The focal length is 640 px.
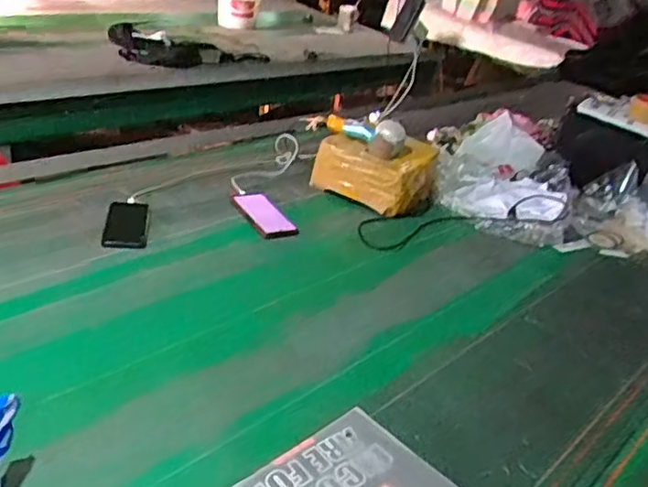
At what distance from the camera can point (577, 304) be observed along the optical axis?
126.8cm

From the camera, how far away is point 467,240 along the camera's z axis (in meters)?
1.363

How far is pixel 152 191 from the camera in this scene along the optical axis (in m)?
1.348

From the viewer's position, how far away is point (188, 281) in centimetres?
111.6

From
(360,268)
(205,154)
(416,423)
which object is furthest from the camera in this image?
(205,154)

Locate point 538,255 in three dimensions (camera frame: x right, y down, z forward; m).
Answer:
(0.442, 0.025, 1.318)

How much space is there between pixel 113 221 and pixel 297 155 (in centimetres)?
52.2

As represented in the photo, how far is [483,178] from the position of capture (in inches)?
64.77

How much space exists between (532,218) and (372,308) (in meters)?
0.556

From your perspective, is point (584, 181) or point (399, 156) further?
point (584, 181)

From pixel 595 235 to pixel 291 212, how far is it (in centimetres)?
71.0

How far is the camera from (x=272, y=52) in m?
2.537

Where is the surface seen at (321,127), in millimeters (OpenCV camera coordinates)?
(-6, -283, 1567)

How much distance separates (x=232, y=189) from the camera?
1436 millimetres

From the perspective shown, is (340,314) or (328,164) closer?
(340,314)

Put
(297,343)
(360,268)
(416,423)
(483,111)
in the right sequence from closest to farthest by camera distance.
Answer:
(416,423) → (297,343) → (360,268) → (483,111)

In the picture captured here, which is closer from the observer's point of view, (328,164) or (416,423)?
(416,423)

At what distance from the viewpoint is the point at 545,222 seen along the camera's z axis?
1378mm

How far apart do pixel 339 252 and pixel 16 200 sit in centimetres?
65.6

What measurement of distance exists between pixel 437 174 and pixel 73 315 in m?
0.850

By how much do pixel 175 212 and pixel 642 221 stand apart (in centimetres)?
102.0

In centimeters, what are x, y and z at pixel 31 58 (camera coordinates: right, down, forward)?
(-93.5, -59.2, 204.7)

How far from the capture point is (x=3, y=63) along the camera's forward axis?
200.0 centimetres
